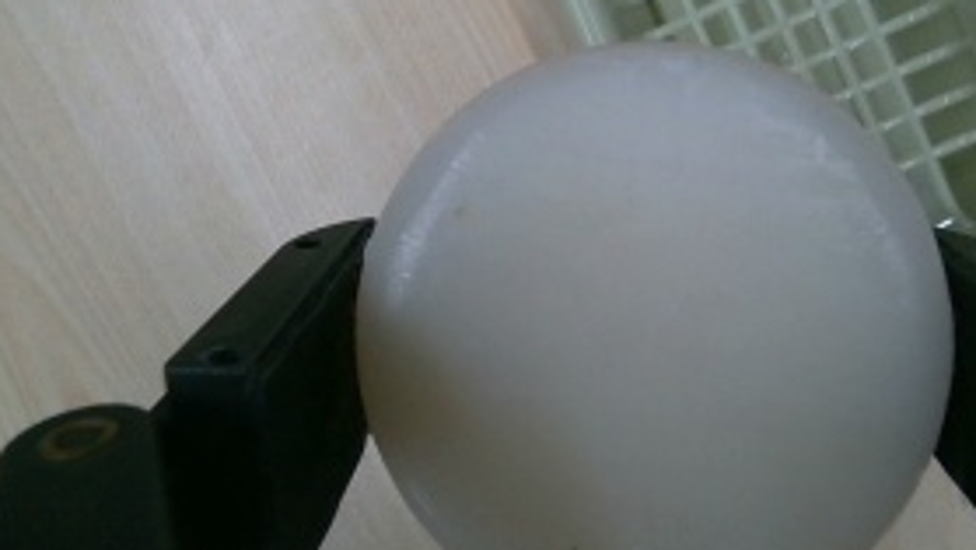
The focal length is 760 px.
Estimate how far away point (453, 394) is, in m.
0.079
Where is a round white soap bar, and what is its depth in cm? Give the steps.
Pixel: (652, 306)
Edges: (358, 338), (949, 338)
Apparent size = 949 - 358 = 591 px
Physical size ≈ 6.3 cm
Distance from the camera = focal length × physical size / apparent size = 760 × 6.3 / 591 = 8.1 cm
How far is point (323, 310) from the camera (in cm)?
7.7
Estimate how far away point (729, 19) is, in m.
0.171
